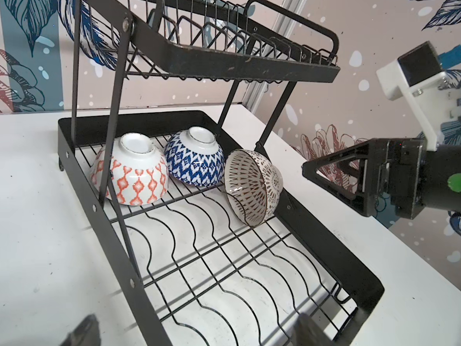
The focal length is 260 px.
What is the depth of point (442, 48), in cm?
50.2
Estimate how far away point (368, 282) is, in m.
0.351
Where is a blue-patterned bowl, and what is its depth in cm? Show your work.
Pixel: (194, 157)
Endpoints: (188, 129), (201, 186)
Span in the image = √((201 - 188)² + (186 - 129)²) = 58 px
True span ≈ 9.0 cm
Distance = focal length × true span / span in the image = 260 × 9.0 / 58 = 40.3 cm
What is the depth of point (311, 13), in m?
0.686
